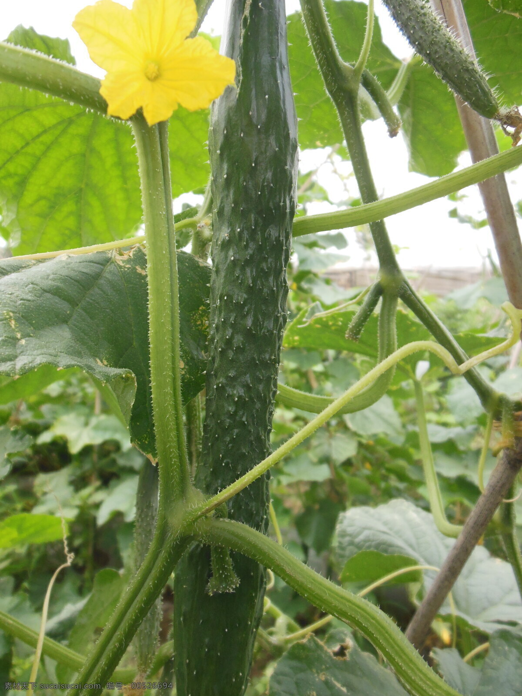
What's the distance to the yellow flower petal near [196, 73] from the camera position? From where the picture was taken, the yellow flower petal near [196, 73] is about 24.2 centimetres away.
